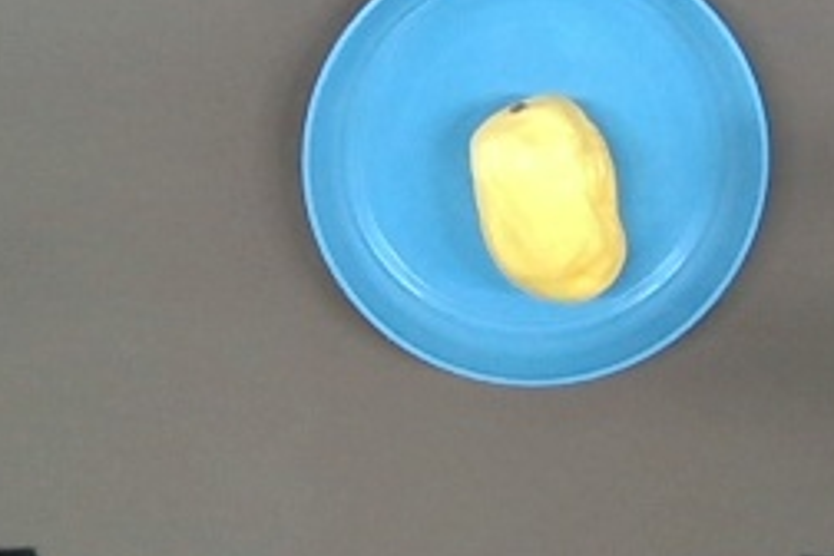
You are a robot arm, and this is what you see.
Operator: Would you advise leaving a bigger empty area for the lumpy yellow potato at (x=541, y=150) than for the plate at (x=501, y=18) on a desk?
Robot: no
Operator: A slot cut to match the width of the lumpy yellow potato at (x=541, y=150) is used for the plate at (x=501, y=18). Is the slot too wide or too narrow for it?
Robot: too narrow
